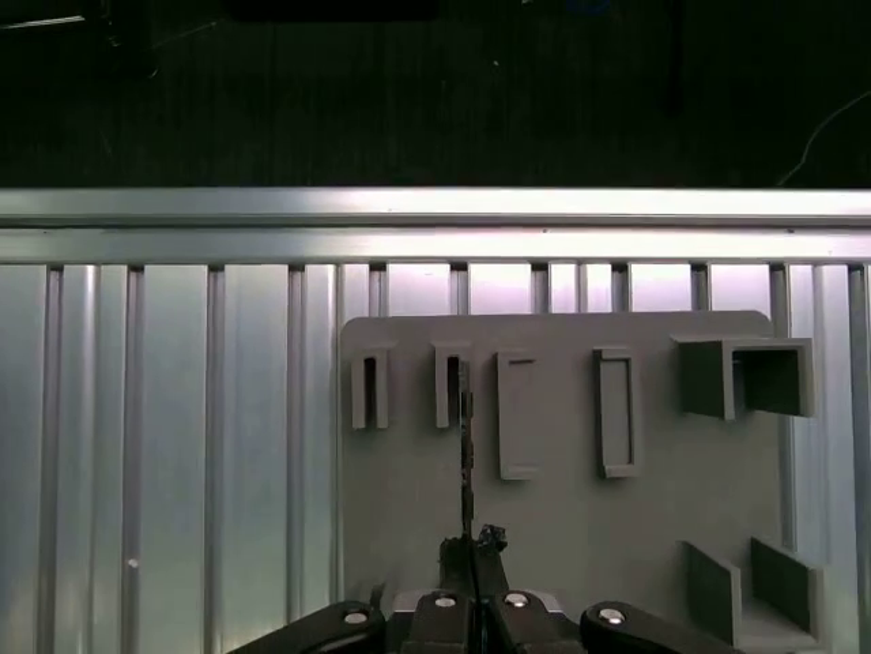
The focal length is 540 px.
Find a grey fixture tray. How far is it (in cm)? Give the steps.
Location: (628, 462)
Edge pixels: (340, 482), (779, 482)
Apparent size = 779 − 340 = 439 px
True size ≈ 20.9 cm
Distance from the camera = focal length × true size ÷ apparent size = 540 × 20.9 ÷ 439 = 25.7 cm
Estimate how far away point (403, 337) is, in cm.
25.6
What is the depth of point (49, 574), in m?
0.257
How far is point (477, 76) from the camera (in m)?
1.095
